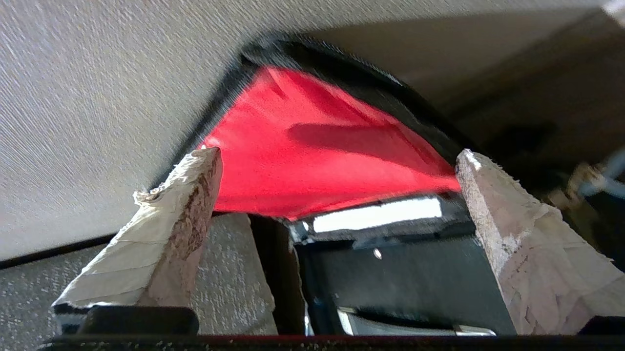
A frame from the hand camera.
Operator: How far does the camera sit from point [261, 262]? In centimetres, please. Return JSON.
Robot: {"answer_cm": 70.8}
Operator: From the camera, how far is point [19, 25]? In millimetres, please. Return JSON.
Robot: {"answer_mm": 88}
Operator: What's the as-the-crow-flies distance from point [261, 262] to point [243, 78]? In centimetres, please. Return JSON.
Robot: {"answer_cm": 61.7}
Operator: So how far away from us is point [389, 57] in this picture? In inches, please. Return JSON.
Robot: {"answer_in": 6.5}
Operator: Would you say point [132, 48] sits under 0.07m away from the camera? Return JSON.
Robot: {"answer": false}
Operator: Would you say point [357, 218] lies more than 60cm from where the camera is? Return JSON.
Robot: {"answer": false}
